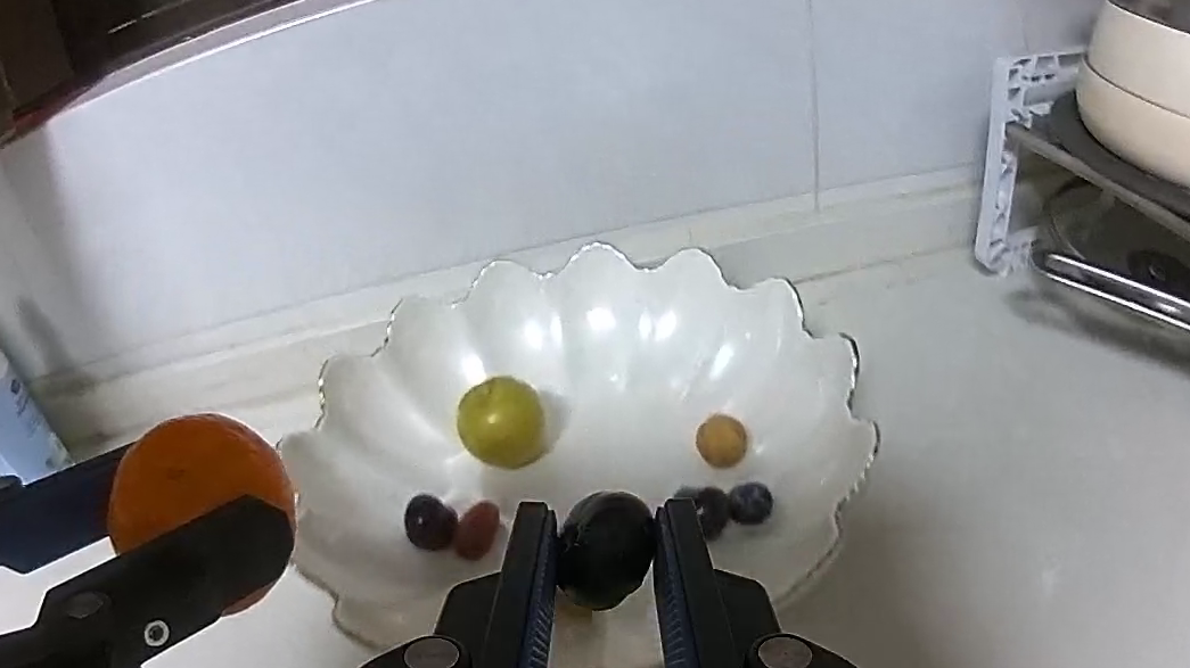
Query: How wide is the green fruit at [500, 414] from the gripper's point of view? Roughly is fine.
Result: Looks like 5 centimeters.
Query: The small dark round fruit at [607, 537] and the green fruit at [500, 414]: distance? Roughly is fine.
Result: Just about 25 centimeters.
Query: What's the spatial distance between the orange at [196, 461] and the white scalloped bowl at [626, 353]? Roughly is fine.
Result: Approximately 31 centimeters.
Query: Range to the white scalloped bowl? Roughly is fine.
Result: Close to 42 centimeters.
